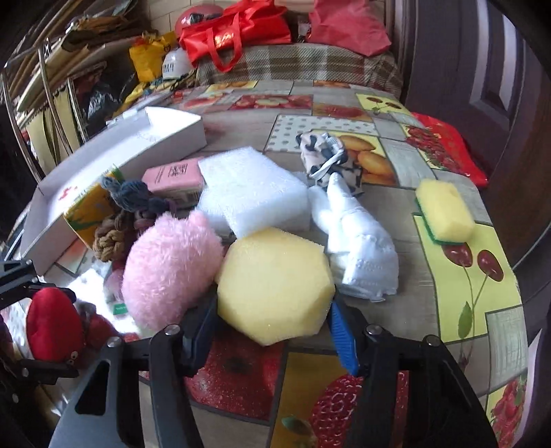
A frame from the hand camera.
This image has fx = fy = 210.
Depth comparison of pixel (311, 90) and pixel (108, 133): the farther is pixel (311, 90).
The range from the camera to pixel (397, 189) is 19 cm.
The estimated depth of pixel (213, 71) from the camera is 60 cm.
